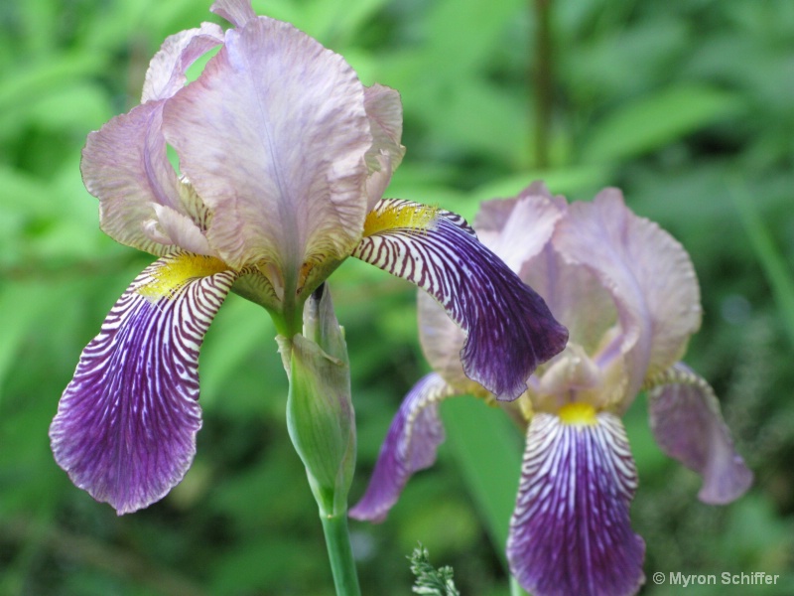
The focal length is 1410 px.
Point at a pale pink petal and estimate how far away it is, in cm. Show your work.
Location: (275, 148)
Endpoints: (251, 21), (297, 273)
Apparent span = sqrt((297 - 251)**2 + (273 - 21)**2) = 256 px
Real span ~ 5.6 cm
Depth = focal length * real span / apparent span = 1410 * 5.6 / 256 = 30.8 cm
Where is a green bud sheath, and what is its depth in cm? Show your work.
Location: (321, 403)
Endpoints: (313, 294), (330, 515)
Apparent span = sqrt((330 - 313)**2 + (515 - 294)**2) = 222 px
Real span ~ 5.2 cm
Depth = focal length * real span / apparent span = 1410 * 5.2 / 222 = 33.0 cm
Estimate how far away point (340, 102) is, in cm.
30.6
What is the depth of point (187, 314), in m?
0.309
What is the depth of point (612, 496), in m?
0.341
